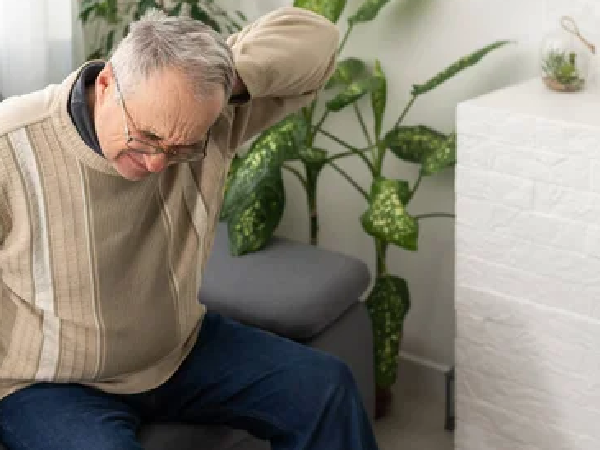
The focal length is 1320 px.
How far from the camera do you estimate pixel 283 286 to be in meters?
2.49

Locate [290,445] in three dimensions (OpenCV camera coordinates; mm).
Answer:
(-16, 362, 2153)

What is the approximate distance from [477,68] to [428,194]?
32 centimetres

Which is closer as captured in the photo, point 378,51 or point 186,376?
point 186,376

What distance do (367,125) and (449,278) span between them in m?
0.40

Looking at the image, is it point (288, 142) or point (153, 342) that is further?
point (288, 142)

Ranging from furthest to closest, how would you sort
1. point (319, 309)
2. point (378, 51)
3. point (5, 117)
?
point (378, 51) → point (319, 309) → point (5, 117)

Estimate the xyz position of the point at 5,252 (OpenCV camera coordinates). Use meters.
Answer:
(-0.44, 0.04, 1.99)

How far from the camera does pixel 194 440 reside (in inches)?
87.0

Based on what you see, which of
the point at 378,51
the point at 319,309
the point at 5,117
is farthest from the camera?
the point at 378,51

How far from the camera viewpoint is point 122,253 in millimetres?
2053

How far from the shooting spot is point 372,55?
9.73ft

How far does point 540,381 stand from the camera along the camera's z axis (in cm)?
255

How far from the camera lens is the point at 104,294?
2.05 meters

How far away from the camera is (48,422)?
2.02m

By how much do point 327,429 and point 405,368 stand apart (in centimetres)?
104

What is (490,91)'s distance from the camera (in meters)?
2.78

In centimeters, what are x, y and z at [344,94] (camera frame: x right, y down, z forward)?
(9, -27, 273)

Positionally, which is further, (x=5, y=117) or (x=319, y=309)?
(x=319, y=309)

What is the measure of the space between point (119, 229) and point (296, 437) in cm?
45

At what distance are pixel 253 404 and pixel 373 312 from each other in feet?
2.32

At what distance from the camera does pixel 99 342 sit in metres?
2.07

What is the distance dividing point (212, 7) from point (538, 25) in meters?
0.88
